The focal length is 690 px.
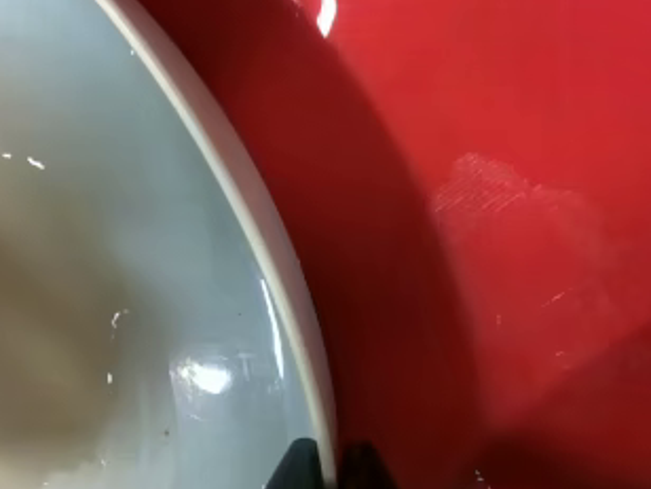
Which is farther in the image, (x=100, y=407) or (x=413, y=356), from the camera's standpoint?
(x=100, y=407)

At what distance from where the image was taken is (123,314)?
10.9 centimetres

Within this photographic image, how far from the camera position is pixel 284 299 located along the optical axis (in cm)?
9.2

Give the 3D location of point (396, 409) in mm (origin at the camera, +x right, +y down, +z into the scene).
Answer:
(10, 23, 99)

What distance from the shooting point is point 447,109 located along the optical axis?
8.2 cm

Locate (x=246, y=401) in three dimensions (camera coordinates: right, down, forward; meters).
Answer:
(-0.012, 0.023, 0.103)

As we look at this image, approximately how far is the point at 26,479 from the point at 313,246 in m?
0.08

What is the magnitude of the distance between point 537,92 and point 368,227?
0.03 m

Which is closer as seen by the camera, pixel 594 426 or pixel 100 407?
pixel 594 426

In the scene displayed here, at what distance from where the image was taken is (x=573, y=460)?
0.09m

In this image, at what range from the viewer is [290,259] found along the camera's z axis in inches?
3.71

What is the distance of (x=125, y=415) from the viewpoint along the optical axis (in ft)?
0.38

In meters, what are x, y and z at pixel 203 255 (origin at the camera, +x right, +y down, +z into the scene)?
(-0.017, 0.001, 0.098)

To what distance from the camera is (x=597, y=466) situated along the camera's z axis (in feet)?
0.29

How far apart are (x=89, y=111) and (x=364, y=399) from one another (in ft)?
0.19

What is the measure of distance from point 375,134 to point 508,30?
0.067 ft

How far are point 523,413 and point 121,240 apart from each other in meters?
0.06

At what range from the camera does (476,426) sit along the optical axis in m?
0.10

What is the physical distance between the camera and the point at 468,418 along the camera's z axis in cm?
9.5
